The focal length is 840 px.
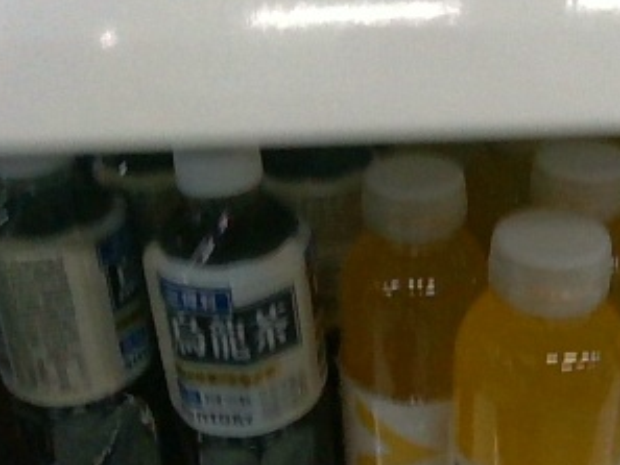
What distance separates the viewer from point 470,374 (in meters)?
0.29

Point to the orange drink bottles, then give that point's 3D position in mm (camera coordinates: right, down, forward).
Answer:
[545, 422], at (81, 65, 278)

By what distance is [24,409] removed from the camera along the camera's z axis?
35.6cm

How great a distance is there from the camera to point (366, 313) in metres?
0.33

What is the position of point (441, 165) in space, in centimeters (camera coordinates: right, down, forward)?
(5.1, -2.6, 32.1)

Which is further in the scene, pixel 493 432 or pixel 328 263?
pixel 328 263

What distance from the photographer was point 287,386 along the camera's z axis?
0.32 metres

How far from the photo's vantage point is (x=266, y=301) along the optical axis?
0.30 meters

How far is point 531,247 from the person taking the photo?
27.7cm

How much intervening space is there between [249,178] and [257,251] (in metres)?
0.03

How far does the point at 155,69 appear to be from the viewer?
0.14 m

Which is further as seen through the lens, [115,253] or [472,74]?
[115,253]

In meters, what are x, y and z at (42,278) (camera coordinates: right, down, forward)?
(-0.097, 0.017, 0.322)

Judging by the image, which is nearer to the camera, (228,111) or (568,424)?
(228,111)

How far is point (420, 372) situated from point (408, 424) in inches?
1.03

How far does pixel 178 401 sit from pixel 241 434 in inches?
1.10

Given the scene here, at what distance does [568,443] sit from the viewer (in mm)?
280

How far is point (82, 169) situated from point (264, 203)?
0.08 m
